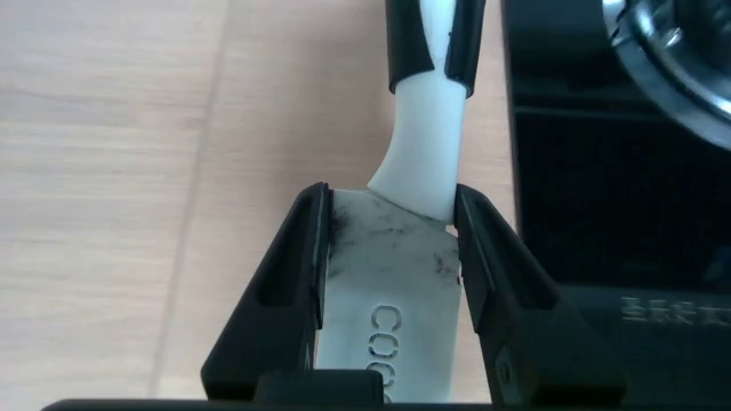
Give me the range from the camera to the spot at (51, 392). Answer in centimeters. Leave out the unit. 19.6
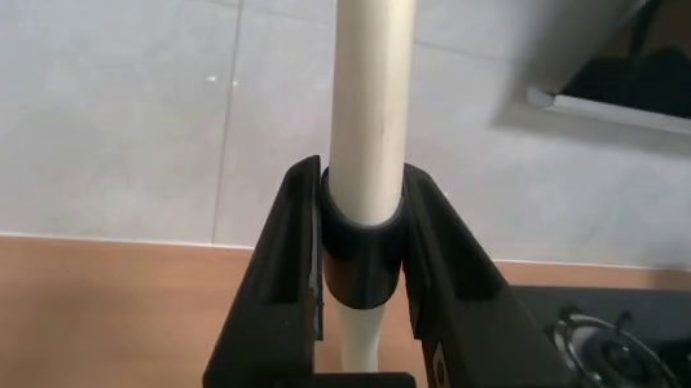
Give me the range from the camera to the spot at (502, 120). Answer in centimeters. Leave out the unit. 72.9
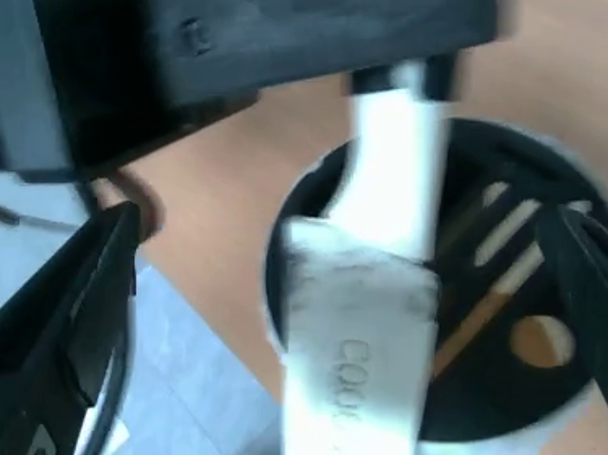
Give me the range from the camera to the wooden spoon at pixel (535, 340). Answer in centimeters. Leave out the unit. 19.5
